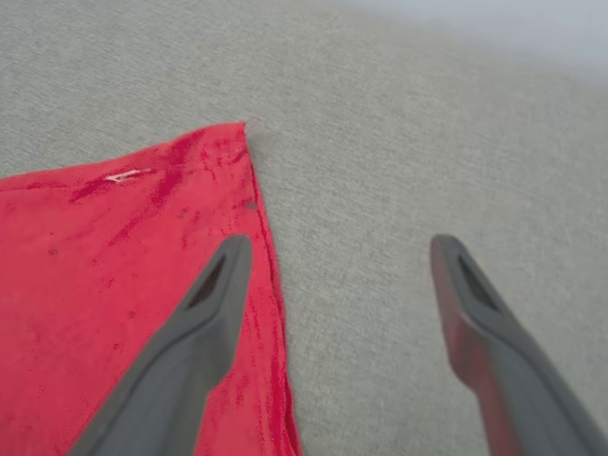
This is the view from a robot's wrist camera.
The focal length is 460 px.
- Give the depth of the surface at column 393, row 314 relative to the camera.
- ~9.7 inches
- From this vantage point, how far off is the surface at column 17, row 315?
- ~9.5 inches
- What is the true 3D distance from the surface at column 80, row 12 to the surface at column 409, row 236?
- ~12.4 inches
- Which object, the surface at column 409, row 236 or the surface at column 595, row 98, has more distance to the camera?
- the surface at column 595, row 98
